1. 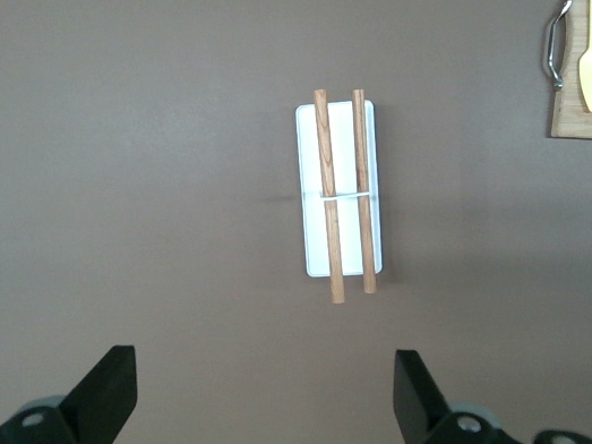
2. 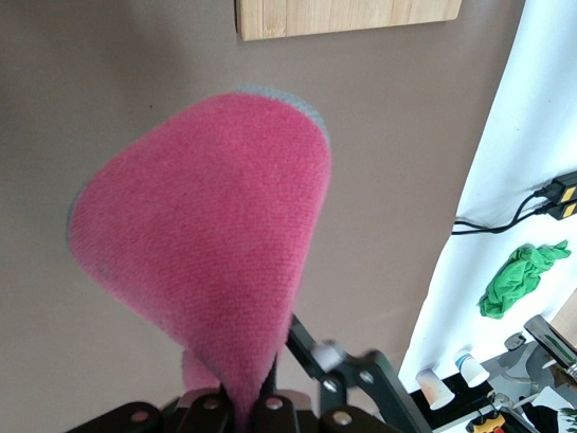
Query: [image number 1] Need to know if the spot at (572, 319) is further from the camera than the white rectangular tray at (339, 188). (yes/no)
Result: Yes.
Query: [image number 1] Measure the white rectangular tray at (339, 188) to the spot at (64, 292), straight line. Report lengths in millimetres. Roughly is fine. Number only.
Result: 450
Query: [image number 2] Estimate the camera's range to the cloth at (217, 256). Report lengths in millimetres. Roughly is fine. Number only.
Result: 131
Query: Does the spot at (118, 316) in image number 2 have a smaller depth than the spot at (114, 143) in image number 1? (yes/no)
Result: Yes.
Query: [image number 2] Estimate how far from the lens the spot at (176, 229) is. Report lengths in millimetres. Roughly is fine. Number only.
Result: 135
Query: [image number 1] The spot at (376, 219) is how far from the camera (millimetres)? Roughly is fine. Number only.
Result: 611
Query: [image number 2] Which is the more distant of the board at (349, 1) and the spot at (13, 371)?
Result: spot at (13, 371)
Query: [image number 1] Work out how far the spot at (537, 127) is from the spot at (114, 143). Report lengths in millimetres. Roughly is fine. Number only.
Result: 594
